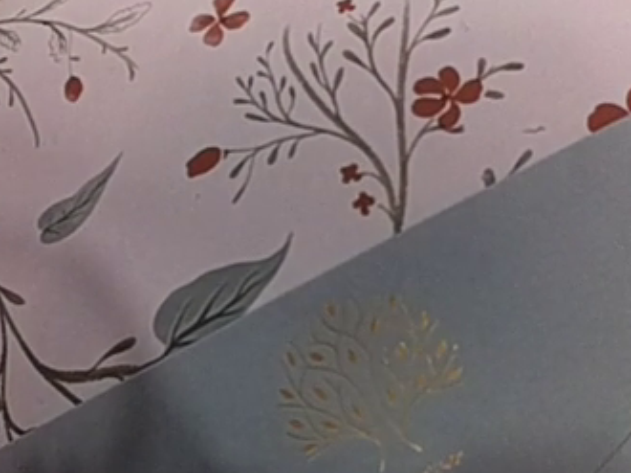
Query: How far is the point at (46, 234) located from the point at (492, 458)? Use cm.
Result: approx. 10.8 centimeters
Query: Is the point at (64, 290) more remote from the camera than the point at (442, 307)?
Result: yes
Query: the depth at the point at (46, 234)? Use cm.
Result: approx. 14.3 centimeters
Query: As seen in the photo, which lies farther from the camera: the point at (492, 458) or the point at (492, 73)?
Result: the point at (492, 73)
